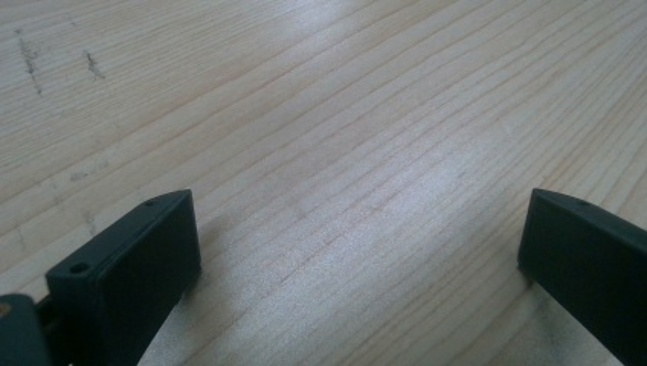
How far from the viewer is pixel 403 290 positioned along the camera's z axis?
9.8 centimetres

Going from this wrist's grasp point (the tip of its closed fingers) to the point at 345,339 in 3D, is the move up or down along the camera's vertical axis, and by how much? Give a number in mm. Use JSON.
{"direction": "down", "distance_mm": 37}

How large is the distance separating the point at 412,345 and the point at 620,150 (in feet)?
0.33

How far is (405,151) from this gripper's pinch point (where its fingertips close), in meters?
0.03

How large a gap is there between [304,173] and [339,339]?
0.05 metres

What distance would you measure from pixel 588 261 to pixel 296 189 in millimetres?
79

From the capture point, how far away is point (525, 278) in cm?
10.0

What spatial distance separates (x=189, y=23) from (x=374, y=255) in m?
0.13

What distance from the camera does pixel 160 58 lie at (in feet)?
0.45

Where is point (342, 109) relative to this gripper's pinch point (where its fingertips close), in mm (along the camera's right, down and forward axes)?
(-3, -36, 13)

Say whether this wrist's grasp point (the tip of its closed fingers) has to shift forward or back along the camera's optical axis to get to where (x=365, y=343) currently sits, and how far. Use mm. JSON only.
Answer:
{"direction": "back", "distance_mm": 21}

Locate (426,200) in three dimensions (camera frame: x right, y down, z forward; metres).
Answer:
(0.034, 0.006, 0.111)

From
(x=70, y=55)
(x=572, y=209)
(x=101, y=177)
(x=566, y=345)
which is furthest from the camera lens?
(x=70, y=55)

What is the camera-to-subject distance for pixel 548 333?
0.09m

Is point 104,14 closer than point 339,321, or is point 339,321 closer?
point 339,321

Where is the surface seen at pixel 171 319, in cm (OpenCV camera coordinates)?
(-4.4, 3.9, 9.5)

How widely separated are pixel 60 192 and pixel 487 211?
14.4 centimetres

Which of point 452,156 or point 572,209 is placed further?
point 452,156

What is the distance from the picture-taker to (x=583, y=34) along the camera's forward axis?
141mm

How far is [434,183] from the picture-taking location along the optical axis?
4.45 inches

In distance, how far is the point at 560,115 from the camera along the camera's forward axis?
12.4cm

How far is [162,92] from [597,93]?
17.0cm

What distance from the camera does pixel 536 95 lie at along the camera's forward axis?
128 millimetres

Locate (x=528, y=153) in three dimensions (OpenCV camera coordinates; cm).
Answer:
(7.3, -1.1, 11.7)

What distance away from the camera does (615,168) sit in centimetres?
11.4

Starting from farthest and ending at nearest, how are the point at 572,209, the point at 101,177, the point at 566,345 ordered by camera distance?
the point at 101,177, the point at 566,345, the point at 572,209
